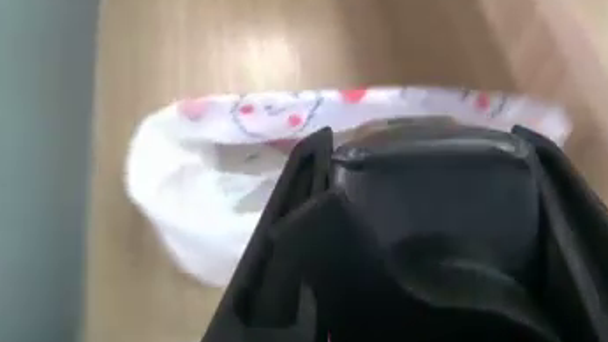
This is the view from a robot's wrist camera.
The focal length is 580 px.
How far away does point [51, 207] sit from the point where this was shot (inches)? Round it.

Looks like 51 inches.

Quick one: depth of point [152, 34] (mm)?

Point [152, 34] sits about 649 millimeters away.

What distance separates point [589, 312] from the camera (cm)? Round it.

That's 7 centimeters.

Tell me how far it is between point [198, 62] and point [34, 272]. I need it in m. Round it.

Approximately 0.78 meters.

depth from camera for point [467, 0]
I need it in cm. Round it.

Somewhere near 81 centimeters.

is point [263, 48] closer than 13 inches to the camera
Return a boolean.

False

